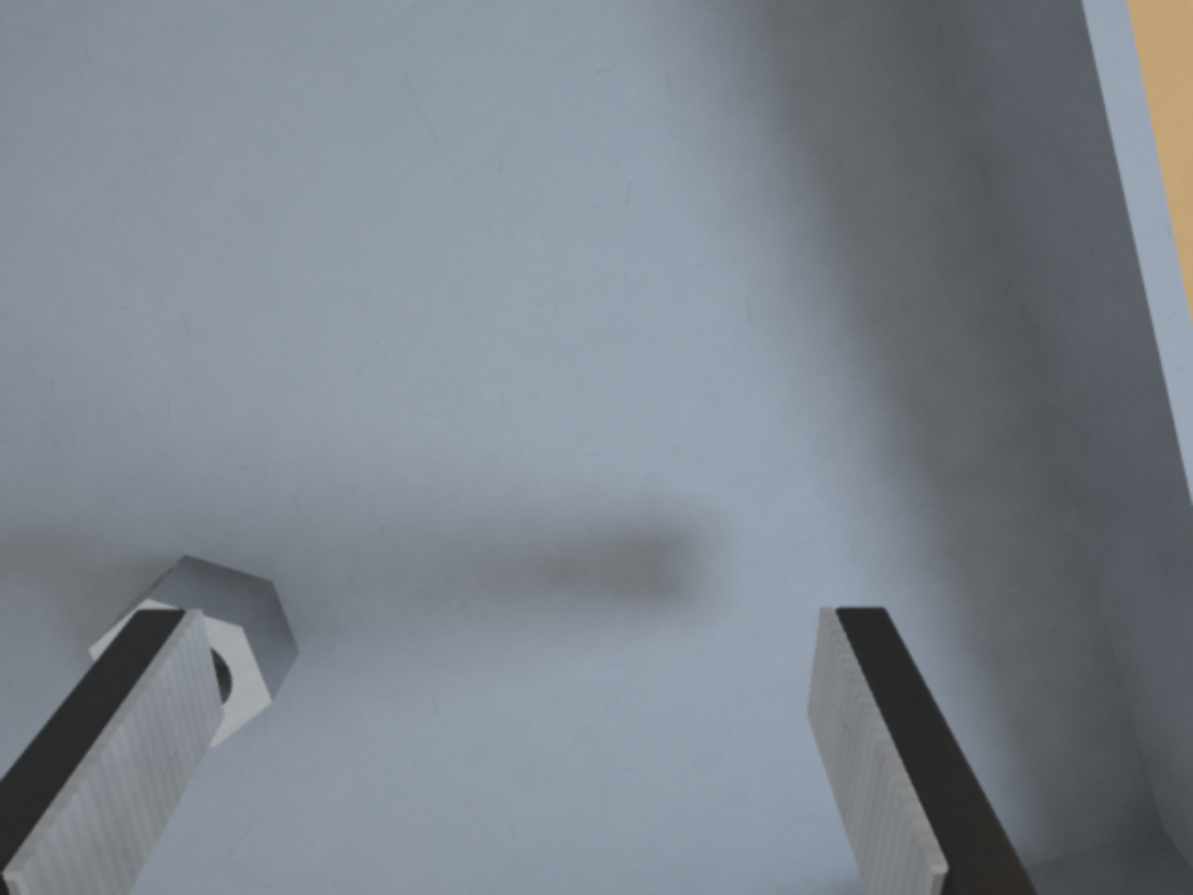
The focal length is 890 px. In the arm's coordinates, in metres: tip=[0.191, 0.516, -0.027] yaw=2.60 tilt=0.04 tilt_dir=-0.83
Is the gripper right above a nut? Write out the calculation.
Nut: at (233, 631)
Where the gripper would land: (532, 560)
Gap right in the picture ≈ -0.046 m
Gap up in the picture ≈ -0.005 m
Picture right, in the arm's axes = (cos(yaw), sin(yaw)) = (cos(2.60), sin(2.60)) = (-0.857, 0.516)
Picture up, in the arm's axes = (-sin(yaw), cos(yaw)) = (-0.516, -0.857)
Move = gap right · picture right + gap up · picture up = -0.046 · (-0.857, 0.516) + (-0.005) · (-0.516, -0.857) = (0.042, -0.019) m
New position = tip + move = (0.191, 0.516) + (0.042, -0.019) = (0.233, 0.497) m
Length of the move = √(0.042² + (-0.019)²) = 0.046 m
Lined up (within 0.02 m)? 0.046 ≥ 0.02, so no
